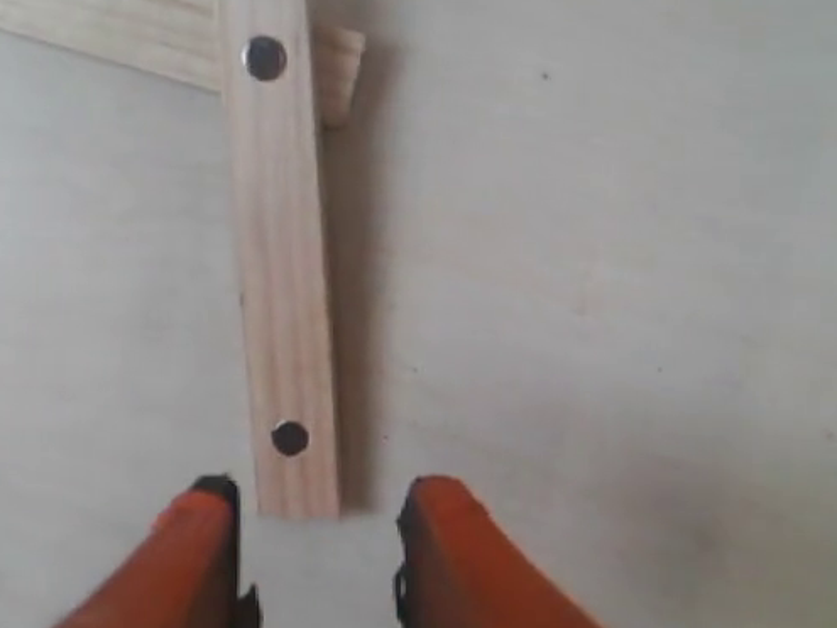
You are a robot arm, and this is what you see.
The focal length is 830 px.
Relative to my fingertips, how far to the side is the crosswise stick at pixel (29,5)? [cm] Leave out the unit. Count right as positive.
-5.8
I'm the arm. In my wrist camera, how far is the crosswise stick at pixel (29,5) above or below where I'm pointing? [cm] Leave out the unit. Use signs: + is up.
+7.1
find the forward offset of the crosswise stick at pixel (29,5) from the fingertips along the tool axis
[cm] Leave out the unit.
7.5
